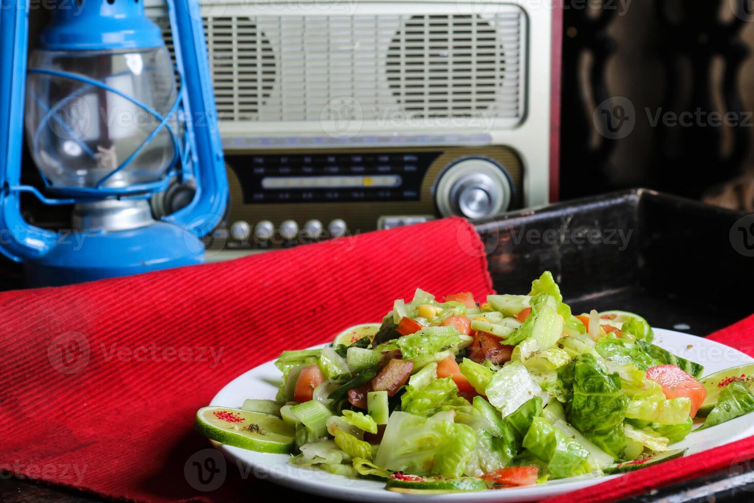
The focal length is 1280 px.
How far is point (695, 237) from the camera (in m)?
0.83
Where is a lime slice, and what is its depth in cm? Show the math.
Location: (245, 429)
Edge pixels: (196, 419), (293, 440)
Size in the image = sqrt((293 - 196)^2 + (440 - 419)^2) = 99 px
Real size: about 4.3 cm
Depth = focal length * real size / size in the image = 1280 * 4.3 / 99 = 55.6 cm
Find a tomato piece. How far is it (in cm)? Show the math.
Location: (678, 385)
Edge pixels: (652, 367), (703, 401)
Size in the image = sqrt((703 - 652)^2 + (401 - 367)^2) = 61 px
Real size: about 2.7 cm
Depth = focal length * real size / size in the image = 1280 * 2.7 / 61 = 56.7 cm
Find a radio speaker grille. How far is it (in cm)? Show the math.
Location: (365, 65)
Edge pixels: (170, 46), (519, 65)
Size in the image = sqrt((519 - 170)^2 + (65 - 46)^2) = 350 px
Real size: about 24.7 cm
Depth = focal length * real size / size in the image = 1280 * 24.7 / 350 = 90.3 cm
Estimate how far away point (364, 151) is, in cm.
91.2
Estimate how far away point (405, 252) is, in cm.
78.6
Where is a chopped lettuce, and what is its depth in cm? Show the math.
Location: (598, 405)
Edge pixels: (583, 354), (613, 457)
Size in the image = sqrt((613 - 583)^2 + (457 - 354)^2) = 107 px
Real size: about 4.5 cm
Depth = focal length * real size / size in the image = 1280 * 4.5 / 107 = 53.8 cm
